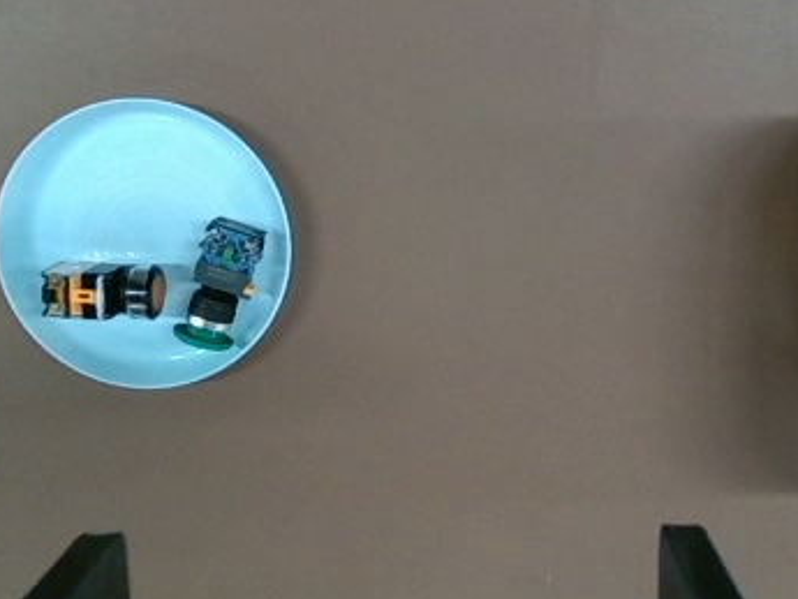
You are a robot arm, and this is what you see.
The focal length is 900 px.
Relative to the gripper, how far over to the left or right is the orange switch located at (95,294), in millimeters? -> 208 millimeters to the left
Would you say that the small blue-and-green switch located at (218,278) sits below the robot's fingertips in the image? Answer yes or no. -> no
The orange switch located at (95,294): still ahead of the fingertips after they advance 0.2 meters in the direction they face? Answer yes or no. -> yes
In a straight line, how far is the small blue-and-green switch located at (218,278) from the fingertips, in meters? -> 0.408 meters
